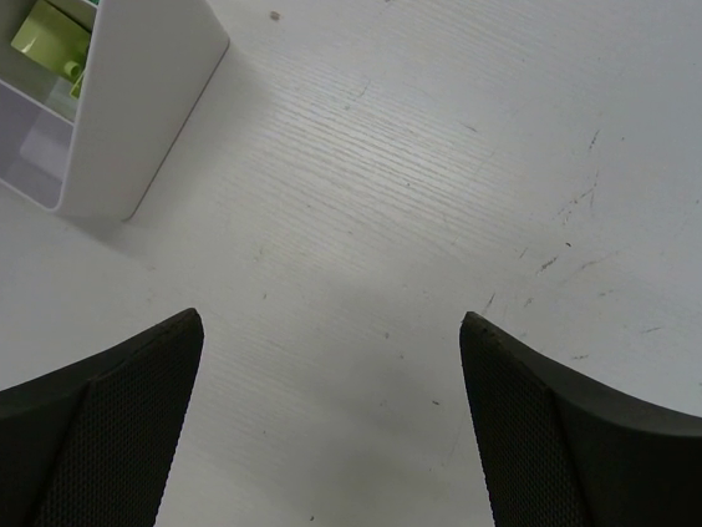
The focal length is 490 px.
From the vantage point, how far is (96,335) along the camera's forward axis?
0.32 metres

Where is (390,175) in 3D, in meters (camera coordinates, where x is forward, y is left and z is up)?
(0.308, -0.025, 0.056)

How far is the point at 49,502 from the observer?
0.08 m

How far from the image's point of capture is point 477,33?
30.4 centimetres

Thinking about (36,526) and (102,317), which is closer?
(36,526)

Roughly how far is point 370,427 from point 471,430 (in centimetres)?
6.3

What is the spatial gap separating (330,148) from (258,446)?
197 mm

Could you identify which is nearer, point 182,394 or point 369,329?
point 182,394

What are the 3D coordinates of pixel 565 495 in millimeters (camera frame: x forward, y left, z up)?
(77, -35, -37)

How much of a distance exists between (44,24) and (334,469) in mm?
314

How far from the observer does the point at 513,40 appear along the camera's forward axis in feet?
0.99

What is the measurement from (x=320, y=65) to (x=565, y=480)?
29.0 cm

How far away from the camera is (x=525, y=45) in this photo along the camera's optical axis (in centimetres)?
30.2

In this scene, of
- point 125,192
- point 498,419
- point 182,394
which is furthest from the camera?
point 125,192

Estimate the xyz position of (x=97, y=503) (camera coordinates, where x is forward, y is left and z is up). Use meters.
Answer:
(0.090, 0.048, -0.045)

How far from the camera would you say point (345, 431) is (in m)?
0.31

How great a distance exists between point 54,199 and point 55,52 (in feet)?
0.31

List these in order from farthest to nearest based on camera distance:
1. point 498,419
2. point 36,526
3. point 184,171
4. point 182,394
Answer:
point 184,171
point 182,394
point 498,419
point 36,526

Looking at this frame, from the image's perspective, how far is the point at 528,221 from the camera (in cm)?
30.1

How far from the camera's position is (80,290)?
0.32 meters

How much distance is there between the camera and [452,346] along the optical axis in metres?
0.30

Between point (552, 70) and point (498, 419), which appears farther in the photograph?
point (552, 70)

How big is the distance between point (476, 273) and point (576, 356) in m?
0.08
